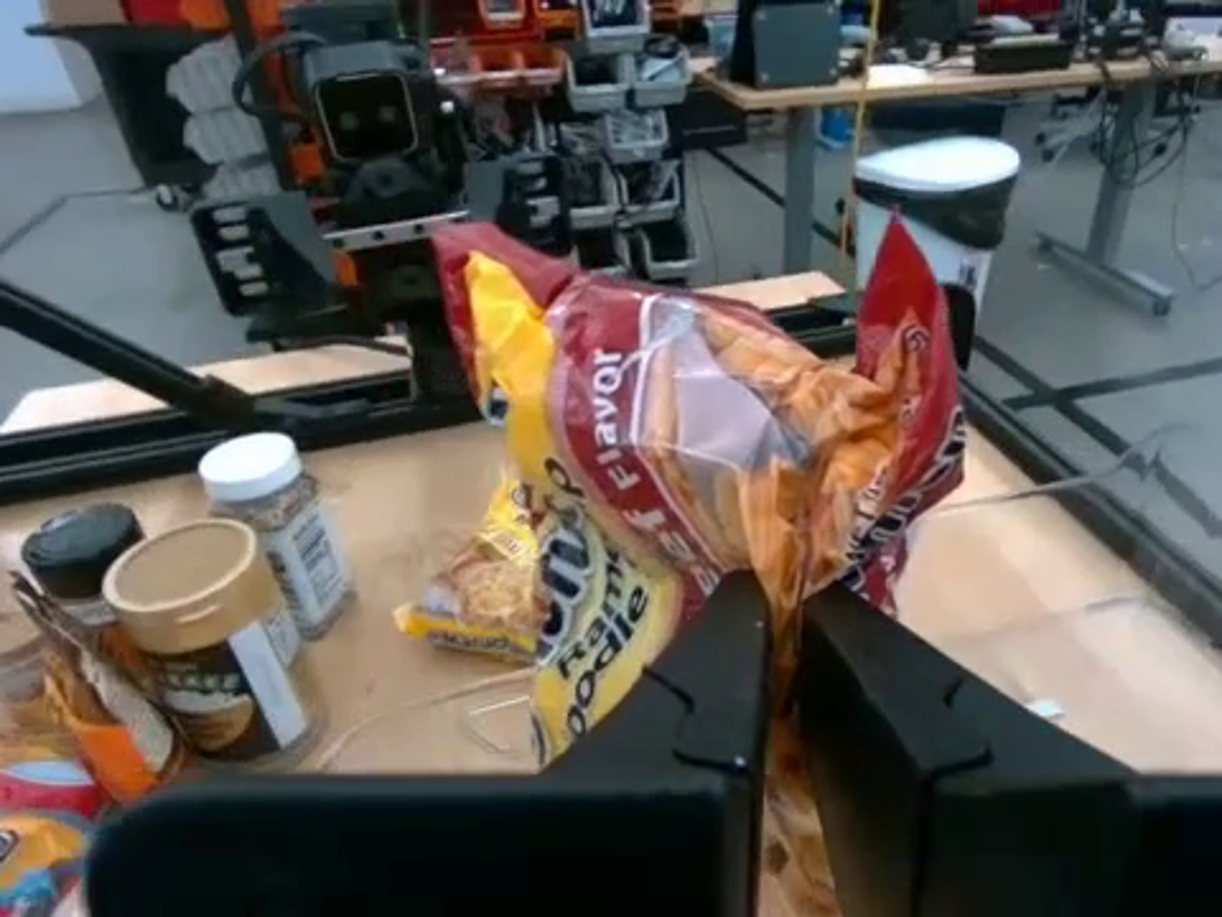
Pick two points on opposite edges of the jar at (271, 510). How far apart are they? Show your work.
Actual span ≈ 11.4 cm
Opposite edges: (231, 440), (333, 620)
Span in the image = √((333 - 231)² + (620 - 440)²) = 207 px
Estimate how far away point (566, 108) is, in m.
2.120
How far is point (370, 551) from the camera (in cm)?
52.4
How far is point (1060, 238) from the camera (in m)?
3.237
